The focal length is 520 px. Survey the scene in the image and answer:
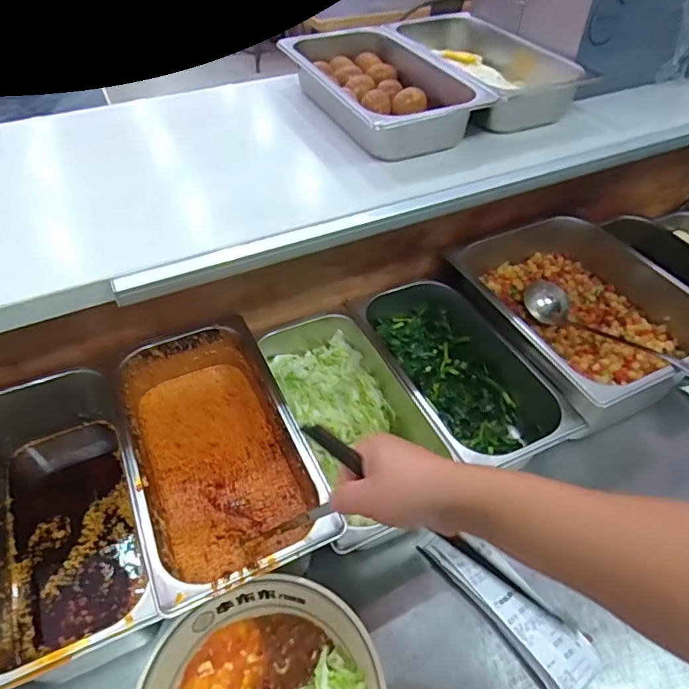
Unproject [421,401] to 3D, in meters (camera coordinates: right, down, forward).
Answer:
(0.094, 0.070, 0.638)

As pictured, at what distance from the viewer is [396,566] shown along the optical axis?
60.7 centimetres

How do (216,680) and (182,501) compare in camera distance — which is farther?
(182,501)

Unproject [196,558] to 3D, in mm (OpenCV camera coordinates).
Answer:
(-146, 211, 515)

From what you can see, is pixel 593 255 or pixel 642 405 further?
pixel 593 255

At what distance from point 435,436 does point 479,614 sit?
0.195 meters

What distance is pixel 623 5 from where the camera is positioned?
649 mm

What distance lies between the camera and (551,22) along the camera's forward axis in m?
0.701

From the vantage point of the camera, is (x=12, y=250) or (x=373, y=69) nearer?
(x=373, y=69)

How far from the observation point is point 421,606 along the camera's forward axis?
1.889 feet

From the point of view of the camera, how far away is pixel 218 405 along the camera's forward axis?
655 mm

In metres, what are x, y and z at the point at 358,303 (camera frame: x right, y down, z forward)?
(0.020, -0.059, 0.746)

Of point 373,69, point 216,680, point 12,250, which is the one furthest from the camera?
point 12,250

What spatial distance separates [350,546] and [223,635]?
0.461 feet

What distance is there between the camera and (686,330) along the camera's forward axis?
728 millimetres

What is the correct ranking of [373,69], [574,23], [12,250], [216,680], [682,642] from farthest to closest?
[12,250] > [373,69] > [574,23] > [216,680] > [682,642]

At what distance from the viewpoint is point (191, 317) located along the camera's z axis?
2.061ft

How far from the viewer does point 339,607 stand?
1.507ft

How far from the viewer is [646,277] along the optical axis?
757mm

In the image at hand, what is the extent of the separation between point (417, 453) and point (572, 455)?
402 mm

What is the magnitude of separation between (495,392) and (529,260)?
0.814ft

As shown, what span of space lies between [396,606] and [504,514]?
315 mm

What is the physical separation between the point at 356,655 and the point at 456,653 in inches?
5.85
